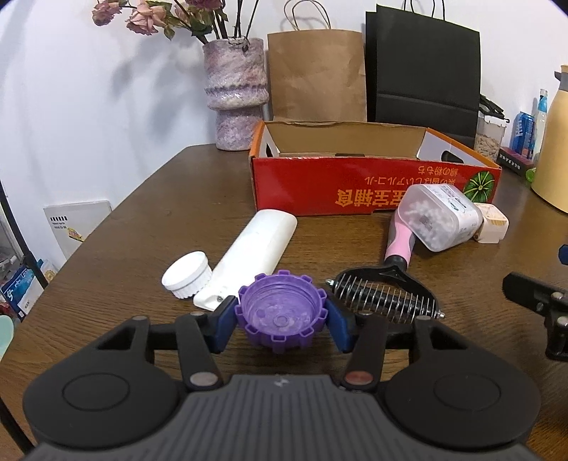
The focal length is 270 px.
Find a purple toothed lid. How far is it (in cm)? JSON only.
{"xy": [280, 315], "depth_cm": 14.7}
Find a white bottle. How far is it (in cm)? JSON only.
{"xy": [254, 256], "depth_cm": 21.5}
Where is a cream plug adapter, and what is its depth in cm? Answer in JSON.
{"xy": [491, 228], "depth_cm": 22.9}
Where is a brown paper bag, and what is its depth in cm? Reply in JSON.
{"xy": [315, 76], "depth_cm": 47.8}
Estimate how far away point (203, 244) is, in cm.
26.3
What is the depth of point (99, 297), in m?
0.198
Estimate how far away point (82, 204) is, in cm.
75.5
